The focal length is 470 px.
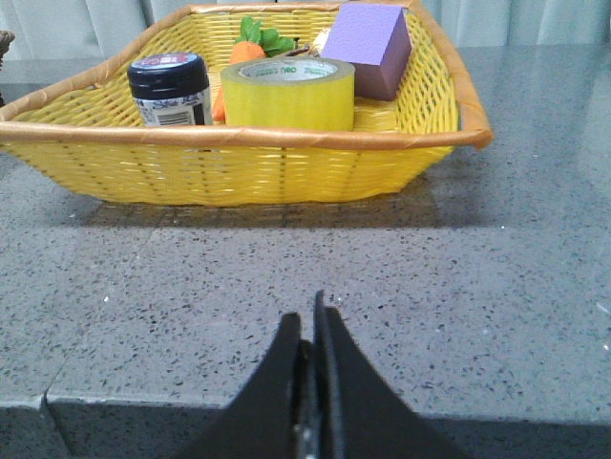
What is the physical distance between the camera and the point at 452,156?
0.363 metres

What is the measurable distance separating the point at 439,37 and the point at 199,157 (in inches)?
9.64

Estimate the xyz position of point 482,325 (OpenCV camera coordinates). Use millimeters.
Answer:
(79, 47, 209)

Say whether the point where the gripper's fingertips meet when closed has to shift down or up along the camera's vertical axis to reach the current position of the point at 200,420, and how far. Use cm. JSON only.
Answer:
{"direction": "down", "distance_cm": 4.6}

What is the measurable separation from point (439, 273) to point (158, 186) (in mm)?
170

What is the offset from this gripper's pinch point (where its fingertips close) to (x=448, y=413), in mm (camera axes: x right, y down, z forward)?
(50, 39, 56)

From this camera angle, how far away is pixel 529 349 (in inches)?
7.72

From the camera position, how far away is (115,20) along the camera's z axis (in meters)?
0.708

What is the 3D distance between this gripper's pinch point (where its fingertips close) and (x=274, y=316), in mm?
105

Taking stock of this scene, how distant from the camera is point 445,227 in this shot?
0.913 ft

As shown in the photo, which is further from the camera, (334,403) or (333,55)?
(333,55)

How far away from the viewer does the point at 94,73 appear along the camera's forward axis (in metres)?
0.396

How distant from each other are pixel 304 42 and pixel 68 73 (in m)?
0.341

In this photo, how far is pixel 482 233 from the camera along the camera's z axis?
27.1 centimetres

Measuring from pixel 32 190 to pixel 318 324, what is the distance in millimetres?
315

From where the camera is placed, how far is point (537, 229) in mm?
271

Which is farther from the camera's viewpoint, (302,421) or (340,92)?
(340,92)

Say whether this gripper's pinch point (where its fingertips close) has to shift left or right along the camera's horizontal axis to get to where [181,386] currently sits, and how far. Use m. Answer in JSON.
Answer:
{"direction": "left", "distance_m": 0.051}

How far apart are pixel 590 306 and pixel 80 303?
0.241 meters

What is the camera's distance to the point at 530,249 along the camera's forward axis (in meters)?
0.256

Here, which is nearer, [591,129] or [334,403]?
[334,403]

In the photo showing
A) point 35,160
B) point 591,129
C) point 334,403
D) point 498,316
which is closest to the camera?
point 334,403

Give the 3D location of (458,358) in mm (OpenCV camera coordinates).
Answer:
(64, 57, 193)

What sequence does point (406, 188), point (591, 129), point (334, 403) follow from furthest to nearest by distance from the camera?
point (591, 129) > point (406, 188) > point (334, 403)

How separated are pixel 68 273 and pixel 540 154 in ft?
1.097

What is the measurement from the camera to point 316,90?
337 mm

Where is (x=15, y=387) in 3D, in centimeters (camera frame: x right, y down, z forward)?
(-11.6, 6.8, 19.1)
